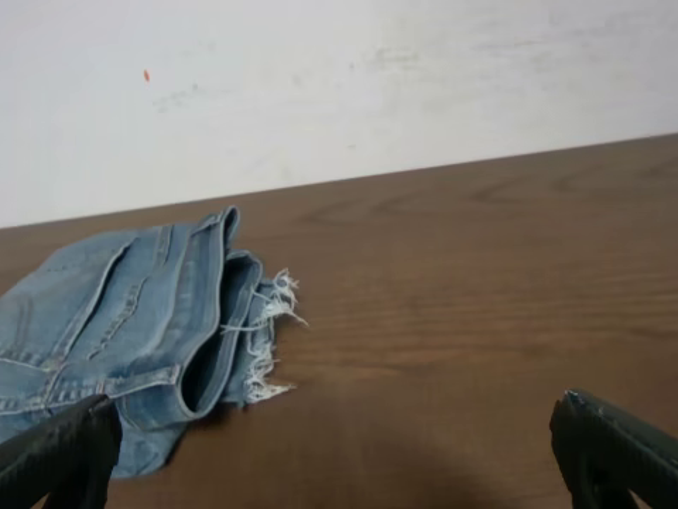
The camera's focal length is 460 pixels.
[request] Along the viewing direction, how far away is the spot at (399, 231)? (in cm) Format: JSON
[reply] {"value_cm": 48.3}
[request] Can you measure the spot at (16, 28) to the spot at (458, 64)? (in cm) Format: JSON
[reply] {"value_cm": 50.4}
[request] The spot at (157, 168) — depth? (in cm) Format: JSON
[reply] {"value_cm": 59.3}
